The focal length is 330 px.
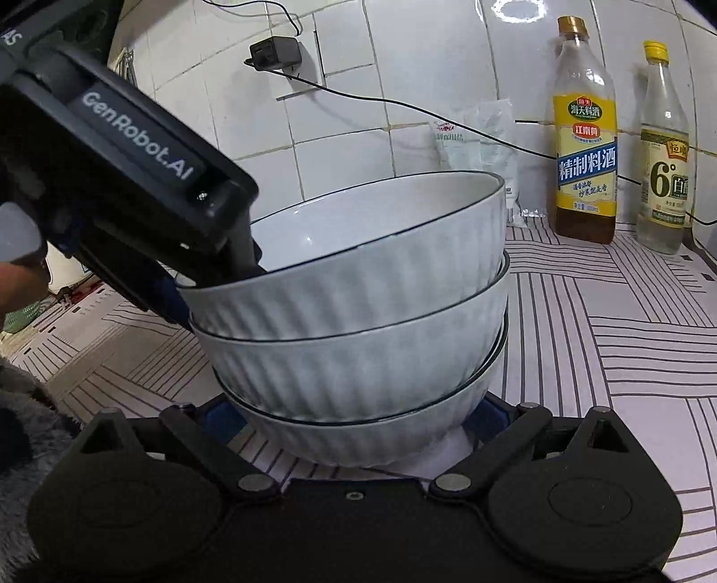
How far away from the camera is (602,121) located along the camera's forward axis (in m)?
0.23

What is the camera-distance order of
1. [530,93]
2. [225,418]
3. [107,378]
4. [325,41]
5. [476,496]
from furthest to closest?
[325,41]
[530,93]
[107,378]
[225,418]
[476,496]

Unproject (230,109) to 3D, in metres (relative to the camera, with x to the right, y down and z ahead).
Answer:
(-0.206, -0.331, 0.450)

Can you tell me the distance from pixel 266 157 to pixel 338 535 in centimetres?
53.7

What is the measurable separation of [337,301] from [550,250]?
0.31 metres

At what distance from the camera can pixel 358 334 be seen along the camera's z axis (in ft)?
0.22

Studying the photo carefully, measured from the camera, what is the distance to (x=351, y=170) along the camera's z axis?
17.62 inches

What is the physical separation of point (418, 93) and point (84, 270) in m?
0.61

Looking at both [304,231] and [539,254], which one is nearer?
[304,231]

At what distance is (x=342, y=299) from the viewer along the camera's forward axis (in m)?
0.06

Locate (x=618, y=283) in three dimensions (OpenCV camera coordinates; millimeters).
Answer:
(227, -22, 220)

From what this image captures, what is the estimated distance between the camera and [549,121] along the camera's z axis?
31.2cm

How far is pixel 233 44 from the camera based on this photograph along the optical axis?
1.241 ft

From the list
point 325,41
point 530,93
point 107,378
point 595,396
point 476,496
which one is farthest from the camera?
point 325,41

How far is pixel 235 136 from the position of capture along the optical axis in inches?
18.74

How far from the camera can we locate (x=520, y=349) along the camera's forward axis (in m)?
0.18

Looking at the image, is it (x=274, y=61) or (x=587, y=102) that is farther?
(x=274, y=61)

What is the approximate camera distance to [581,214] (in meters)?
0.29

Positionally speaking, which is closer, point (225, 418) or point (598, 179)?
point (225, 418)

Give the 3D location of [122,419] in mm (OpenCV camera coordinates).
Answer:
(-64, 30, 71)

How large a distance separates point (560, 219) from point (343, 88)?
1.071 ft

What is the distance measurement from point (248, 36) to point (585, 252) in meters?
0.55

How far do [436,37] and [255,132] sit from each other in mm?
311
